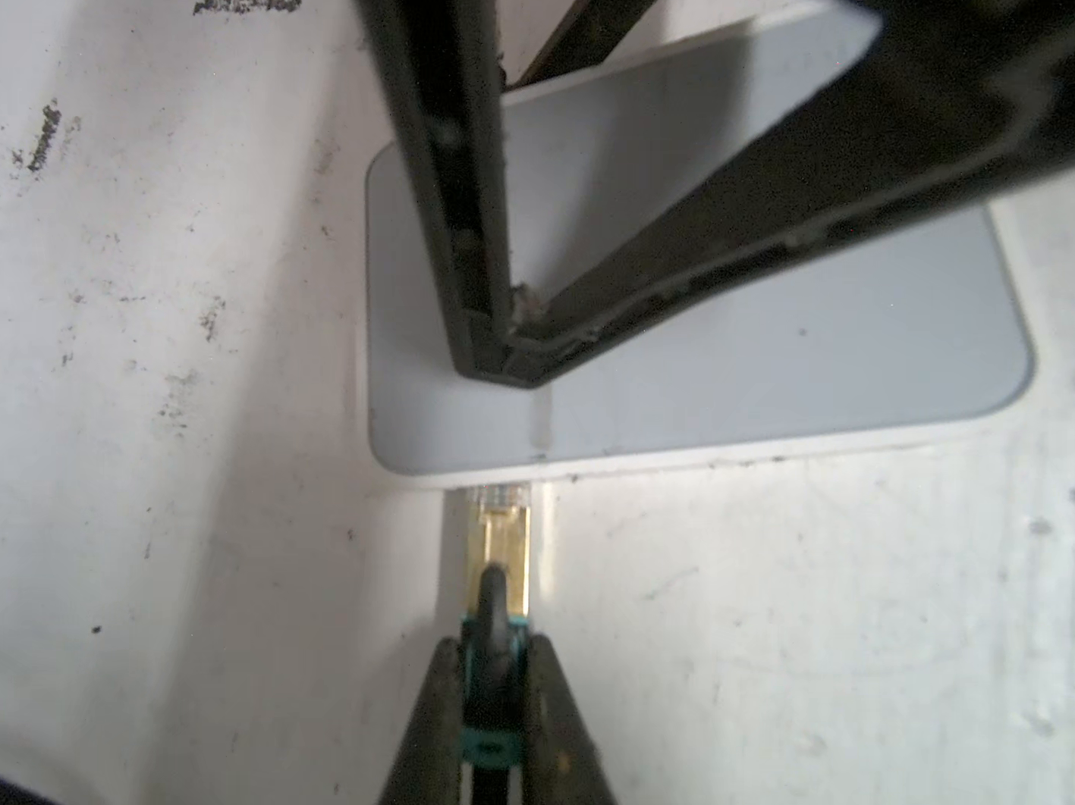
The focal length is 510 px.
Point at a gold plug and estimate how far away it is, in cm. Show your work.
Pixel: (501, 507)
Endpoints: (467, 550), (528, 551)
Span in the image = sqrt((528 - 467)**2 + (551 - 550)**2) = 61 px
Physical span ~ 1.1 cm
Depth = focal length * physical span / span in the image = 510 * 1.1 / 61 = 9.2 cm
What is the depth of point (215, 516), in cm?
12.7
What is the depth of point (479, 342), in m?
0.07
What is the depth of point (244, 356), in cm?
13.5
